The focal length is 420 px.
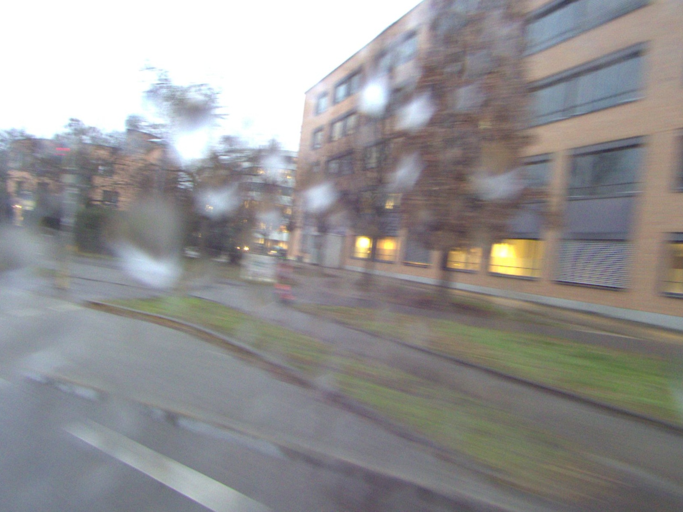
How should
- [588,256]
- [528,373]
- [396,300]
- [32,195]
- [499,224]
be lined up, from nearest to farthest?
[528,373], [499,224], [396,300], [588,256], [32,195]

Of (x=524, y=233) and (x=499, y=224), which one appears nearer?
(x=499, y=224)

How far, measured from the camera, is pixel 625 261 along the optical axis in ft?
53.7

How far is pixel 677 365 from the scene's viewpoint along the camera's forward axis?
8.63m

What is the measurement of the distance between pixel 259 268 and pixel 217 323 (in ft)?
25.6

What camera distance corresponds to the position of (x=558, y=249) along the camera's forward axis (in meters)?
18.8

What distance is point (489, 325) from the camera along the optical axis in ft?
38.3

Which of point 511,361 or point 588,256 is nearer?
point 511,361

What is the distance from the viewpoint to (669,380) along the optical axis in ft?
22.6

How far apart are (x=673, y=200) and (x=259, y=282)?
1473 centimetres

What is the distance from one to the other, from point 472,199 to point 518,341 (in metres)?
5.23

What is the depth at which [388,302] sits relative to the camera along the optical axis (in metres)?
14.2

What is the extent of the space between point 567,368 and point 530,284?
13.9m

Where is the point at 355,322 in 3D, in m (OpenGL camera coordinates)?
(0.30, -1.39, -9.09)

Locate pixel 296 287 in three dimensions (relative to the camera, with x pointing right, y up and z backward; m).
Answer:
(-1.69, -1.15, -15.59)

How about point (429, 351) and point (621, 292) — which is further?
point (621, 292)

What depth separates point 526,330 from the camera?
37.5 ft

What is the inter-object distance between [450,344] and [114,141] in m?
24.6

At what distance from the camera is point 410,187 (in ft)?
43.8

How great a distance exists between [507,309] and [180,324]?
39.7 feet

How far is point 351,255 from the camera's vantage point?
35437mm

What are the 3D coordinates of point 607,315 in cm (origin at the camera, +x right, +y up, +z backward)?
(1026, -221, -1670)

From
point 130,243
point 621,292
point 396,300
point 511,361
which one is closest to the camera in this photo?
point 511,361
